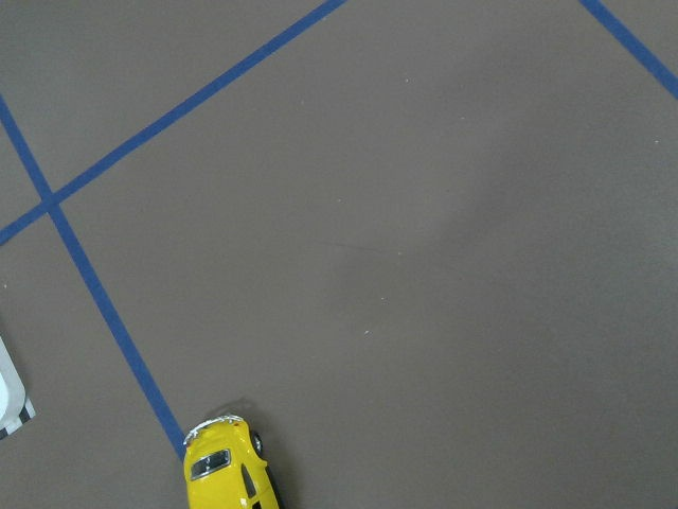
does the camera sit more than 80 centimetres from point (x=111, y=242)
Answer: Nope.
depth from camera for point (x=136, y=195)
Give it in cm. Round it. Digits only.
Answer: 36
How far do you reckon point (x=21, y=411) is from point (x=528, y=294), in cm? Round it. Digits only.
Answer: 35
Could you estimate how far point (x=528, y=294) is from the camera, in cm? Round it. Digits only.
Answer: 30
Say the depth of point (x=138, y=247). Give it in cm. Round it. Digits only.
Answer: 35
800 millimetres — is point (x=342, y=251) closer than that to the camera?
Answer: Yep.
